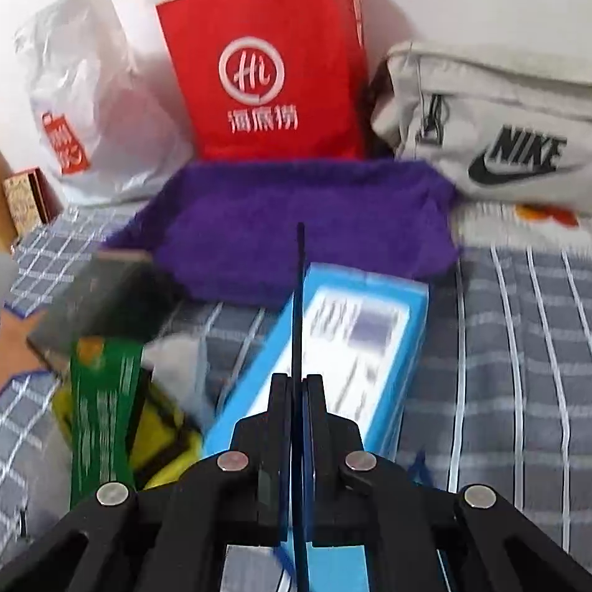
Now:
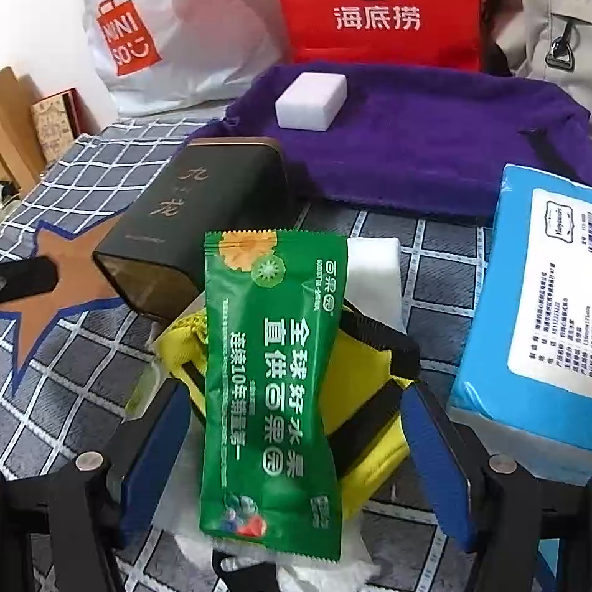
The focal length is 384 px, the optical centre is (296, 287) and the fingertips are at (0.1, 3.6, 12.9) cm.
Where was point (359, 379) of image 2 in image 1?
[155, 438]
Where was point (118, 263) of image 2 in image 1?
[40, 349]
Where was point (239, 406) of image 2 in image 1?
[86, 447]
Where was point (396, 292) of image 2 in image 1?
[192, 379]
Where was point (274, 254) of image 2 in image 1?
[102, 355]
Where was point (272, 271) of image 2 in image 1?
[99, 366]
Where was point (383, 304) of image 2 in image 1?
[183, 387]
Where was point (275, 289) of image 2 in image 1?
[101, 377]
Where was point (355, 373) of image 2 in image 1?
[154, 434]
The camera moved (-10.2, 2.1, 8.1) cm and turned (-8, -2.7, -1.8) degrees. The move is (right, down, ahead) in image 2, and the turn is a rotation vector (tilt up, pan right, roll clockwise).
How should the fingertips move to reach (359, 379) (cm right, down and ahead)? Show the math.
Same point in image 1: (155, 438)
Lens distortion: too large to triangulate
Depth by eye ~ 14.2 cm
Right of the camera = (x - centre x) * depth / focal length = (359 - 296) * 14.2 / 384 = 2.3 cm
Down from the camera = (y - centre y) * depth / focal length = (379 - 287) * 14.2 / 384 = 3.4 cm
From the fingertips = (right, down, depth) - fingertips = (2.3, 3.4, 14.2) - (0.1, 3.6, 12.9) = (2.2, -0.2, 1.3) cm
Would closing now pinch that exact spot? maybe
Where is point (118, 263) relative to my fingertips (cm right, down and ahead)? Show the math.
Same point in image 1: (40, 349)
Lens distortion: too large to triangulate
Depth by eye ~ 19.7 cm
Right of the camera ~ -9.9 cm
Down from the camera ~ -1.4 cm
From the fingertips = (right, down, depth) - fingertips = (-9.9, -1.4, 19.7) - (0.1, 3.6, 12.9) = (-10.0, -5.0, 6.8) cm
Would closing now pinch that exact spot? no
